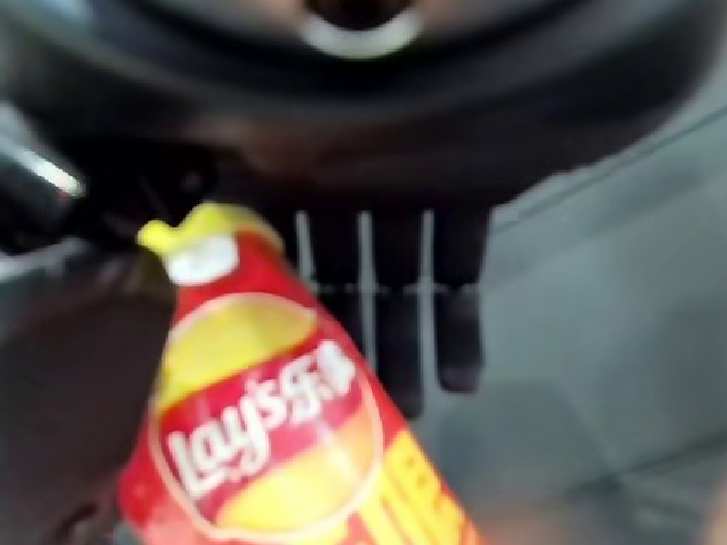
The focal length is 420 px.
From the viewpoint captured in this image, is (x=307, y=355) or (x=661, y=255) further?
(x=661, y=255)

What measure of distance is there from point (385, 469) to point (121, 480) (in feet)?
0.160

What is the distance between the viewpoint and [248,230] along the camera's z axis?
9.4cm

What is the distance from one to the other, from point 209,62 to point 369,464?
0.225ft

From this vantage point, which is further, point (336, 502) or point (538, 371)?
point (538, 371)

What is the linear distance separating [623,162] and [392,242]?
0.215m

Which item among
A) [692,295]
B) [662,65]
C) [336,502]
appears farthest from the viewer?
[692,295]

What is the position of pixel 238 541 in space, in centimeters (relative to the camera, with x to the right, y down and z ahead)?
(-2.2, 4.7, 7.3)

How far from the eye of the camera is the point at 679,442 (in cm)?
26.1

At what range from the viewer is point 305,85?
50 mm

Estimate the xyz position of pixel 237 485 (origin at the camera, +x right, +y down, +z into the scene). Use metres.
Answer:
(-0.022, 0.038, 0.074)

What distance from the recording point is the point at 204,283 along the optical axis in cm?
8.3

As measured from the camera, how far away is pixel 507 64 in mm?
47

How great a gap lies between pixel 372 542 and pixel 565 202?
24.8 centimetres

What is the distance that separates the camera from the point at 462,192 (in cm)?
7.8

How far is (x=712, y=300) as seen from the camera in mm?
250

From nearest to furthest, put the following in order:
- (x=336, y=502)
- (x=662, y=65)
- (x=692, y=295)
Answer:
(x=662, y=65) → (x=336, y=502) → (x=692, y=295)

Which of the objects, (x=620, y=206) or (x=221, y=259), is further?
(x=620, y=206)

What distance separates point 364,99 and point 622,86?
1.19 inches

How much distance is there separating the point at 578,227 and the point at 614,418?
0.425ft

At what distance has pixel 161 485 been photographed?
7.6 cm

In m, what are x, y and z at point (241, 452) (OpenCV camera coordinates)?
(-0.022, 0.032, 0.075)

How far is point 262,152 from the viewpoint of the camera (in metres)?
0.062
